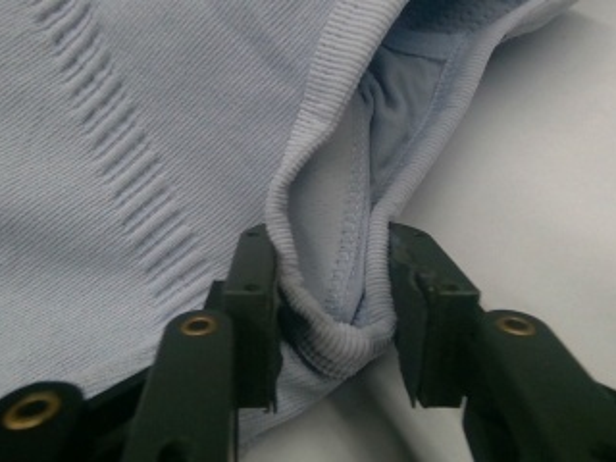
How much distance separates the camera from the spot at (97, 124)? Around 10.2 cm
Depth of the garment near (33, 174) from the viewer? Around 9.7 cm
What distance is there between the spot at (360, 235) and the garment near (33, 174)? Around 7.9 cm
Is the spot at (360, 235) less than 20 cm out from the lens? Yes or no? Yes
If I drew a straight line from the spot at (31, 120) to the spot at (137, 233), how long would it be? Around 3.8 cm
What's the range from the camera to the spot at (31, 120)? Around 9.8 cm
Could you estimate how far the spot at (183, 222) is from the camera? Around 9.8 cm
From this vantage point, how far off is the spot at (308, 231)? Around 9.8 cm
